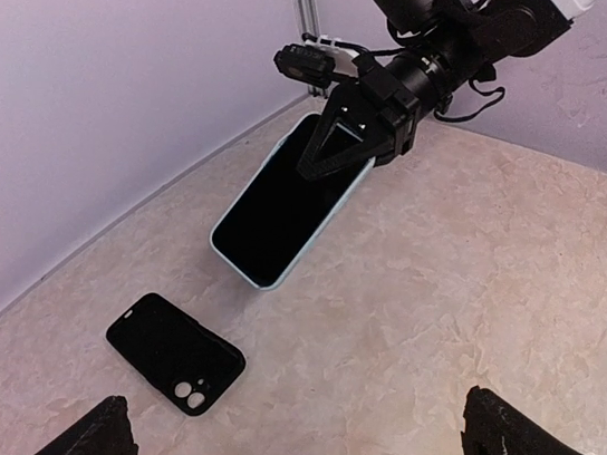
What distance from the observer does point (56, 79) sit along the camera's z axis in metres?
0.420

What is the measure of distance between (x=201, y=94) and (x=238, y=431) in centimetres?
52.1

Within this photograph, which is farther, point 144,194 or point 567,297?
point 144,194

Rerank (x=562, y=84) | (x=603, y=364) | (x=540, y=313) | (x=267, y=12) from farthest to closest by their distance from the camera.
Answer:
1. (x=267, y=12)
2. (x=562, y=84)
3. (x=540, y=313)
4. (x=603, y=364)

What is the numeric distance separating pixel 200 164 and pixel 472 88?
491mm

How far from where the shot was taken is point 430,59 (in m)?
0.296

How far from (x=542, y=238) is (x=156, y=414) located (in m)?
0.438

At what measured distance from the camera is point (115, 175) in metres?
0.544

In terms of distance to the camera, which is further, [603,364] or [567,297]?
[567,297]

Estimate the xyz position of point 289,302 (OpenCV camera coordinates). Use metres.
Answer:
(-0.014, 0.074, 0.386)

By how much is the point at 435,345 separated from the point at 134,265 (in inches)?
14.10

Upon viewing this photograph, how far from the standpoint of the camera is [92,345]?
371mm

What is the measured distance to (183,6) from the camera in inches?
20.71

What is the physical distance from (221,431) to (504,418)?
272 mm

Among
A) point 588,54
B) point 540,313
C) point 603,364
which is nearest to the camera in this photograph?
point 603,364

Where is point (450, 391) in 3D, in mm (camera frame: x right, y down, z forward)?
(120, 133, 287)

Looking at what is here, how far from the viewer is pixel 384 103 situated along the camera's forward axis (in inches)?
10.84

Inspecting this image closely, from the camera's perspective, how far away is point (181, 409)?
303 millimetres

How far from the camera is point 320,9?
71.2cm

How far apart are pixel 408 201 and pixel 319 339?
219 millimetres

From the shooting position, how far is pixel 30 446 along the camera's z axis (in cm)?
27.8

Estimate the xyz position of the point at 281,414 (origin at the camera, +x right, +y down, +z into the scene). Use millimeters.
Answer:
(-17, 152, 296)

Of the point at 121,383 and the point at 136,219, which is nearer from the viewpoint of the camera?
the point at 121,383
